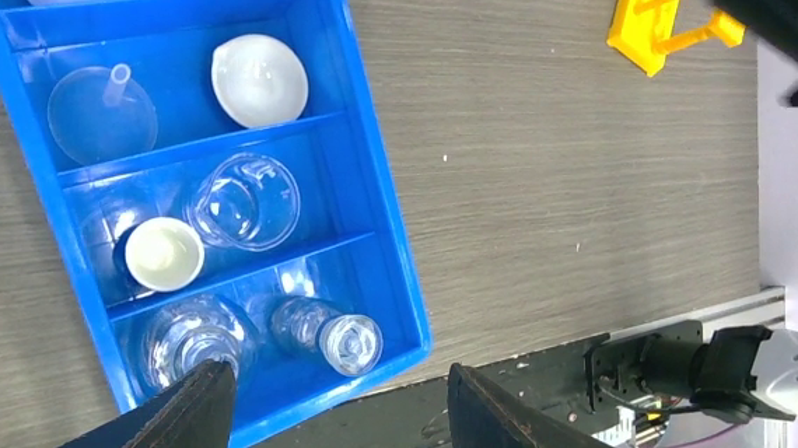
Q: The small white cup seen at (164, 251): how wide?
A: 0.066 m
B: 0.045 m
A: B: 0.045 m
Q: Please identify which of the blue plastic compartment tray and the small white cup seen at (164, 251) is nearest the camera.
A: the blue plastic compartment tray
B: the small white cup
A: B: the small white cup
